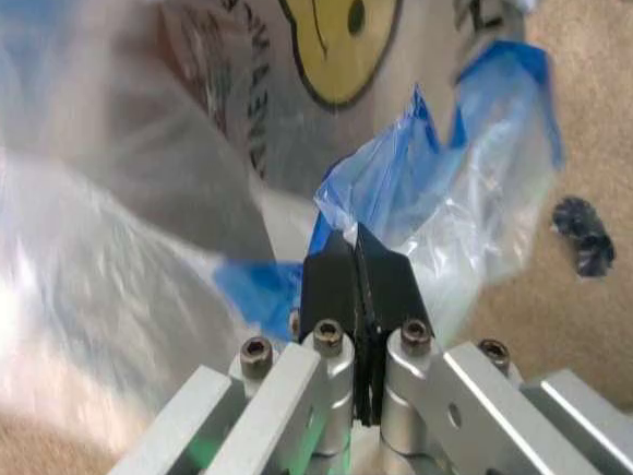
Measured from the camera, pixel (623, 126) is 18.8 in away.
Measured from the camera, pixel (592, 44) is 19.9 in away.
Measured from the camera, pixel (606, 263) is 17.7 in away.
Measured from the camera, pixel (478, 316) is 17.6 in away.
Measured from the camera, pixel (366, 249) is 4.8 in away.
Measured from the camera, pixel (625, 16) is 20.0 in away.
